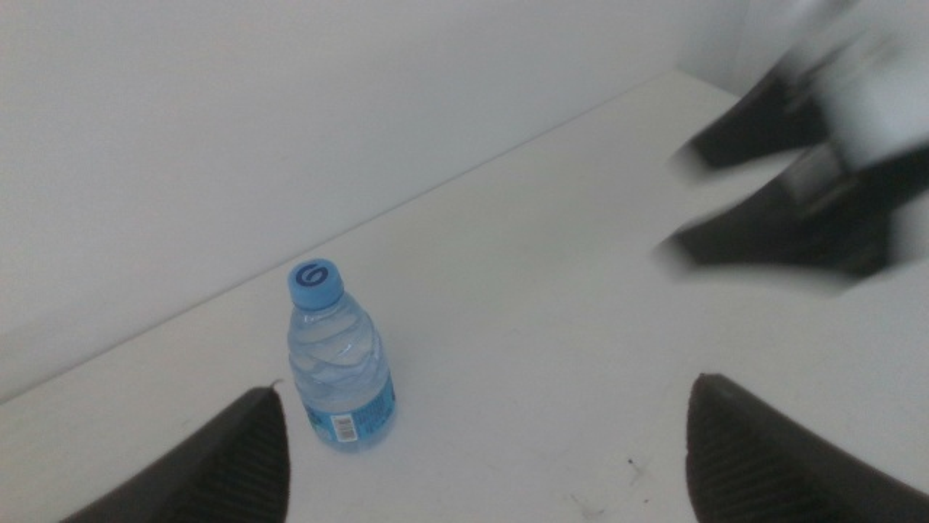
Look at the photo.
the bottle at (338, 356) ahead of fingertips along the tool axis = 27.2 centimetres
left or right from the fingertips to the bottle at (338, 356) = left
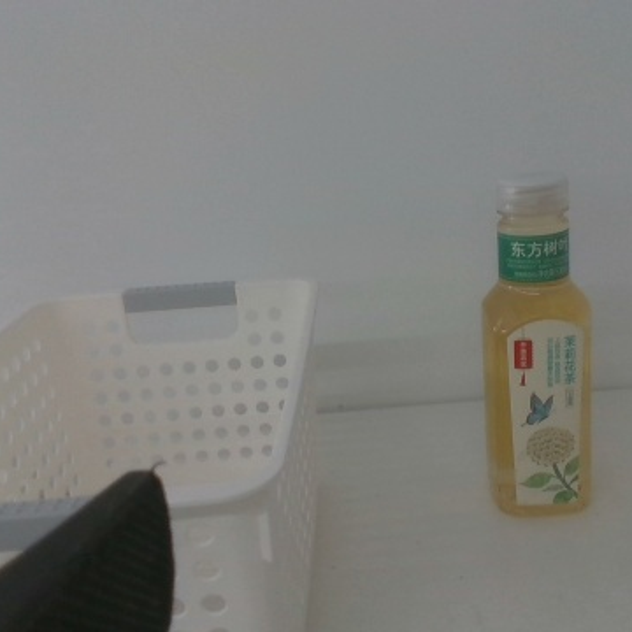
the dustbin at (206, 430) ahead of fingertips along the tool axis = 37.9 centimetres
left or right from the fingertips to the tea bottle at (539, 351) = right
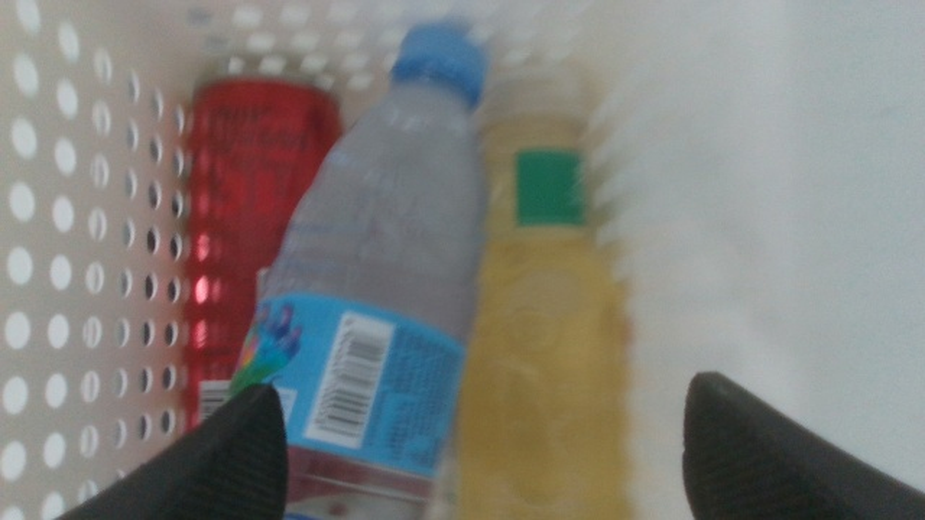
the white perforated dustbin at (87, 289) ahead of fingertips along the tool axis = 8.8 centimetres
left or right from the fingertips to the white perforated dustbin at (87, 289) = left
